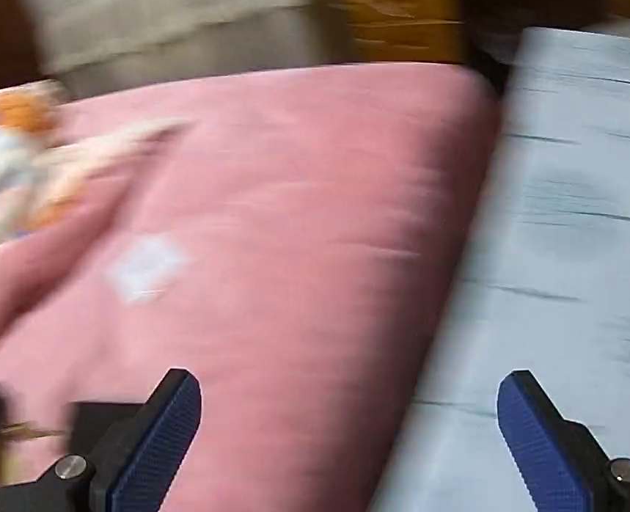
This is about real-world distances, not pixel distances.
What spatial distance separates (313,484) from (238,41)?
4.696ft

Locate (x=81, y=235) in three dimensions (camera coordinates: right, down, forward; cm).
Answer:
(-37.1, -3.2, 65.2)

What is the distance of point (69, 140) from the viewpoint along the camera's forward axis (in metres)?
1.03

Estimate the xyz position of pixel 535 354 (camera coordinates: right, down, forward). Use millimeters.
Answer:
(118, 53, 220)

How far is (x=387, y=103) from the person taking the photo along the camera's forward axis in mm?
668

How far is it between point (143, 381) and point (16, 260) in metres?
0.33

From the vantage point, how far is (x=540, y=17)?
4.561 ft

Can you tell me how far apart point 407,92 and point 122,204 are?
496mm

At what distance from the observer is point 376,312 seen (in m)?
0.46

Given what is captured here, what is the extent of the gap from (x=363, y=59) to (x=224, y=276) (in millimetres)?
1152

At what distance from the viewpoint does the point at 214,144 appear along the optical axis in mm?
748

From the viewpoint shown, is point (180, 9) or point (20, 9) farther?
point (20, 9)

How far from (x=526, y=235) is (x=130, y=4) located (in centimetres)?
173.9

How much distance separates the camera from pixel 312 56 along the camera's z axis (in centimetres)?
137.1

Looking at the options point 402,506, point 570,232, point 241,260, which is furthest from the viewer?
point 241,260

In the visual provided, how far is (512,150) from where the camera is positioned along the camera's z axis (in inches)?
13.24

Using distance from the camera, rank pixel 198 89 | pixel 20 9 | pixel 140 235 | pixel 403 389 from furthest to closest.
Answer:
pixel 20 9, pixel 198 89, pixel 140 235, pixel 403 389

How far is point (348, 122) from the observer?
2.181 ft

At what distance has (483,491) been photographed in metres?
0.18

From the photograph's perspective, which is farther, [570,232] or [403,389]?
[403,389]

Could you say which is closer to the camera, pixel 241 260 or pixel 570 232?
pixel 570 232

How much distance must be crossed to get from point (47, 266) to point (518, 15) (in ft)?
5.54

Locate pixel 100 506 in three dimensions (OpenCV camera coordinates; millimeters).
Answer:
(-40, 45, 67)
